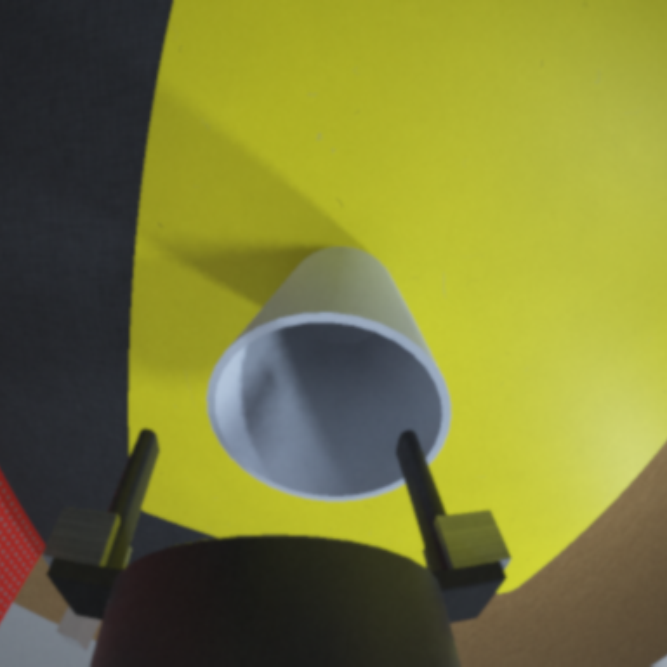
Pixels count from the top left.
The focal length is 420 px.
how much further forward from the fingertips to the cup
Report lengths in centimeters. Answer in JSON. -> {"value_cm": 7.3}
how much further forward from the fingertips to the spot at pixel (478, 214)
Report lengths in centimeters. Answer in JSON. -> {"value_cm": 9.1}
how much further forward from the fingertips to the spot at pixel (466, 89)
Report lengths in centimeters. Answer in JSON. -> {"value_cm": 8.9}
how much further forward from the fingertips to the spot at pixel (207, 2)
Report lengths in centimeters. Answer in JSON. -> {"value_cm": 10.9}
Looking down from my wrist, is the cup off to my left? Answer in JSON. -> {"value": false}
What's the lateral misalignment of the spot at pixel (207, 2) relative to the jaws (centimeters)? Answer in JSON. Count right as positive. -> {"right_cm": -3.5}
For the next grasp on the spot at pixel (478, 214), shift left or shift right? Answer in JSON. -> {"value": "right"}
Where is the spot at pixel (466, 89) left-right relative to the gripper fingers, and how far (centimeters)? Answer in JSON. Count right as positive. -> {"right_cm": 8.9}
